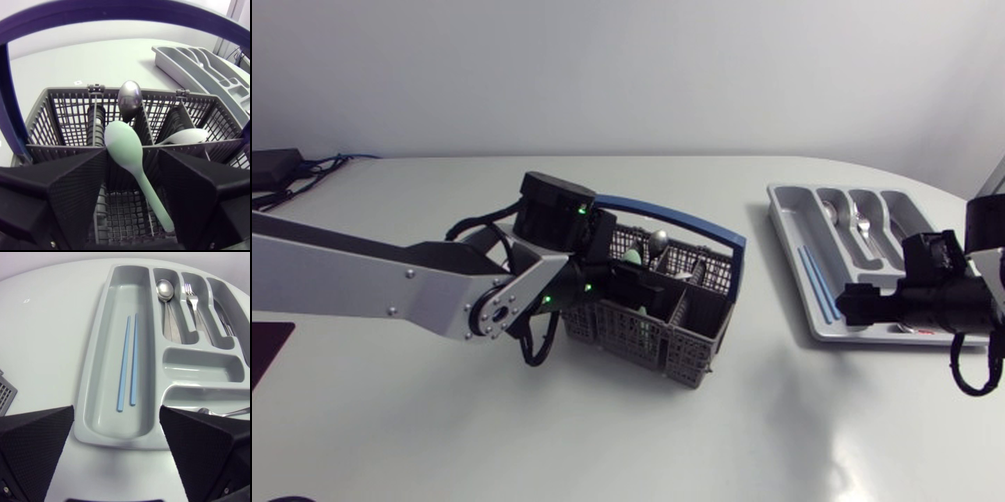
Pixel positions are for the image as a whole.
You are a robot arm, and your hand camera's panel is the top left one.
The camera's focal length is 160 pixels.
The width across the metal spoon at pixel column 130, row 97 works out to 2.6 centimeters.
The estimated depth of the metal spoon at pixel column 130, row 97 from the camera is 16.4 centimeters.
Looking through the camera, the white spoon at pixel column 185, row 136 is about 15.0 centimeters away.
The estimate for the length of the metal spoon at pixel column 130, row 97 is 4.5 centimeters.
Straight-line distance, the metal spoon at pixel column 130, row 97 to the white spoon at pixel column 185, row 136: 6.9 centimeters.
